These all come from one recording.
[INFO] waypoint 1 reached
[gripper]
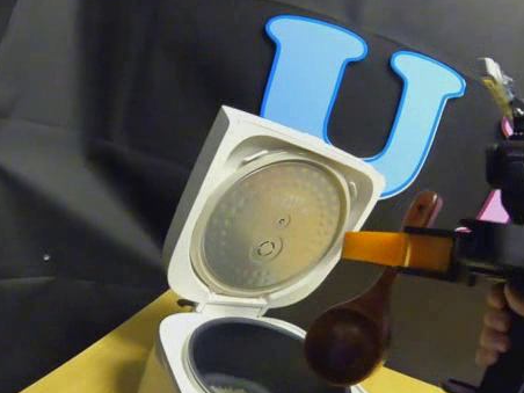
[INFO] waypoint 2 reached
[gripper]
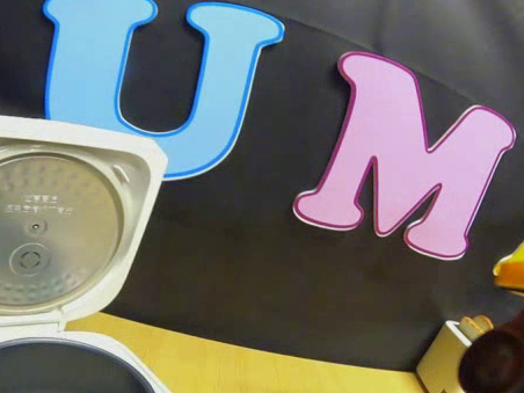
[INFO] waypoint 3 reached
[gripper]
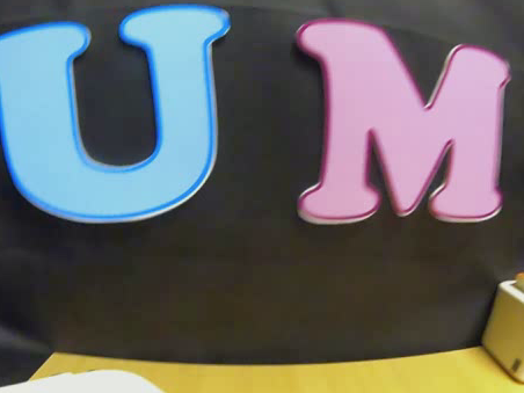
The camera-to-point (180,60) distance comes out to 16.8 inches.
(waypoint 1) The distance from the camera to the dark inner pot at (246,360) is 17.9 inches.
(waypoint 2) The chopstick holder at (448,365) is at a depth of 25.3 inches.
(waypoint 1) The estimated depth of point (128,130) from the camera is 26.3 inches.
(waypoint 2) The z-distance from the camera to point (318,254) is 23.6 inches.
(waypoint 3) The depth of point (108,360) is 21.9 inches.
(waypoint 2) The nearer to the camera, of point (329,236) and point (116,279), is point (116,279).
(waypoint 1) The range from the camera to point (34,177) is 24.1 inches.
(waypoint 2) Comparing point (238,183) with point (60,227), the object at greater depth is point (238,183).
